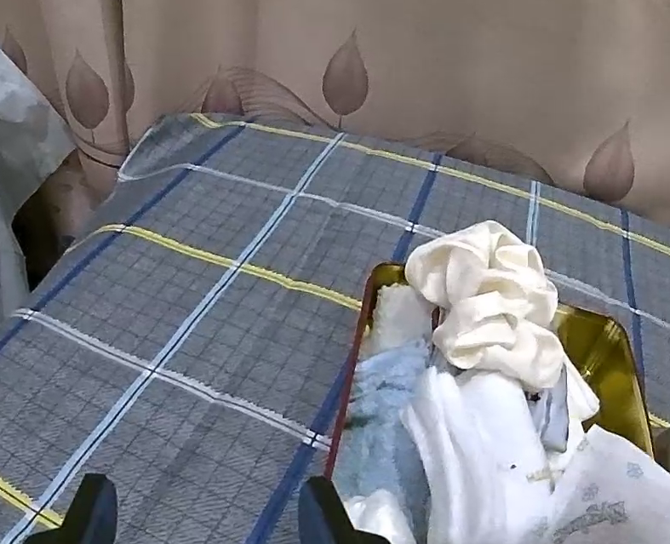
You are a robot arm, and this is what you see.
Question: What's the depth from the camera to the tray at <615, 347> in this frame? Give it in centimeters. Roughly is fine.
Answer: 30 cm from the camera.

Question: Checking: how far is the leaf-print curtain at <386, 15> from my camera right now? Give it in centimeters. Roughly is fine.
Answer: It's 46 cm away.

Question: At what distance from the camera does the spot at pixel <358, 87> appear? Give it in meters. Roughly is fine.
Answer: Approximately 0.52 m.

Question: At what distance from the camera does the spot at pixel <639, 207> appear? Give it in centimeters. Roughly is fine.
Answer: Looks like 48 cm.

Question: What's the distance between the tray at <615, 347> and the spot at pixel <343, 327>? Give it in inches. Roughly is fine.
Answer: Around 7 in.

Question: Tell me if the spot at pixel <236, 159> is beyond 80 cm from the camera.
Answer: Nope

